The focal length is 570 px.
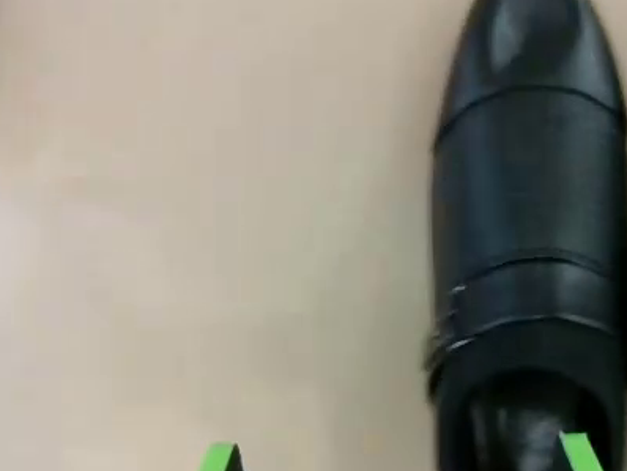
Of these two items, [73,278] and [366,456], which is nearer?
[366,456]

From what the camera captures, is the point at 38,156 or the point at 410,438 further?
the point at 38,156

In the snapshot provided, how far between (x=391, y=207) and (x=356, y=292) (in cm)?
4.7

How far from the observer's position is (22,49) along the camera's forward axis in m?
0.378

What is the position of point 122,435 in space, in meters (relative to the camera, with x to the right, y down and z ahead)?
(-0.133, 0.132, 0.359)

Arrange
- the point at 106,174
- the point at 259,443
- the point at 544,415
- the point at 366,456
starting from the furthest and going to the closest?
the point at 106,174, the point at 259,443, the point at 366,456, the point at 544,415

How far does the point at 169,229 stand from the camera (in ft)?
1.086

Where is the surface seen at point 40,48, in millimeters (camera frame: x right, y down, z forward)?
(-201, -137, 370)

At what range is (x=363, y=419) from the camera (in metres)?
0.293

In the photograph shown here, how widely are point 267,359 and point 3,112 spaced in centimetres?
27.8

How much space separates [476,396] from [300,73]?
0.190m

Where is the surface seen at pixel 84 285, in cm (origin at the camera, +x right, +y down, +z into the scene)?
(-15.4, 3.1, 36.1)

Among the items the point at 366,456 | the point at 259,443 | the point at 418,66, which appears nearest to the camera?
the point at 418,66

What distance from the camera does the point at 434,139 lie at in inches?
9.84

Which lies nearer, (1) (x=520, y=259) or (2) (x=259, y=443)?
(1) (x=520, y=259)

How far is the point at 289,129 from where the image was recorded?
299 mm

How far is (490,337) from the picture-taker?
176 millimetres

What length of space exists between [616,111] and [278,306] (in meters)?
0.195

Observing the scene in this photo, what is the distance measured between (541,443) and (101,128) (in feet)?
1.011

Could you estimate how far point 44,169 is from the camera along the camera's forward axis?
37.1 cm

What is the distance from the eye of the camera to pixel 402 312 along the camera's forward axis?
281mm

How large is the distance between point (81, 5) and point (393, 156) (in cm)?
24.7

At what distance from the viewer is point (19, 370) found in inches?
15.58
